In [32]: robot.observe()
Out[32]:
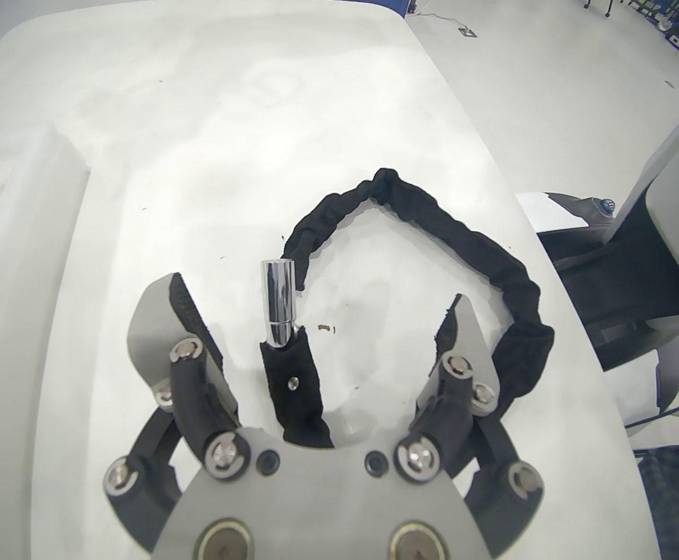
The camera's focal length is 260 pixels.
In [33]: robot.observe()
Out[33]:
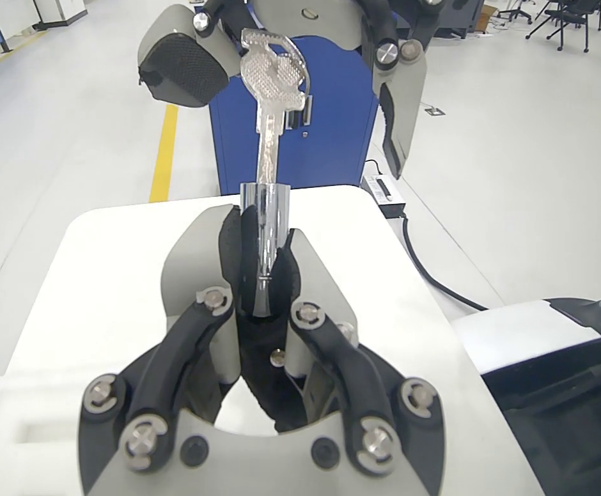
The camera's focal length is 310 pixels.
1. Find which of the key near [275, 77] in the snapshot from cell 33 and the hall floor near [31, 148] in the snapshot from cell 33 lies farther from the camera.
The hall floor
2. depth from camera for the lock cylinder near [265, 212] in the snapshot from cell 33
11 cm
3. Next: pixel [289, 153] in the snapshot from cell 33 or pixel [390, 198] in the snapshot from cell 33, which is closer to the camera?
Pixel [289, 153] in the snapshot from cell 33
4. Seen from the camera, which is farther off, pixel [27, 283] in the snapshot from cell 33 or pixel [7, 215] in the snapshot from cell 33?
Pixel [7, 215] in the snapshot from cell 33
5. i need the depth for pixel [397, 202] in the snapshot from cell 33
153 cm
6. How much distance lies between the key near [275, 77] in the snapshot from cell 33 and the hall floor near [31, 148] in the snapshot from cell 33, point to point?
253 cm
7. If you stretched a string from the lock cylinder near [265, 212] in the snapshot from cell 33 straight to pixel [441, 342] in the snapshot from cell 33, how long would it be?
40 cm
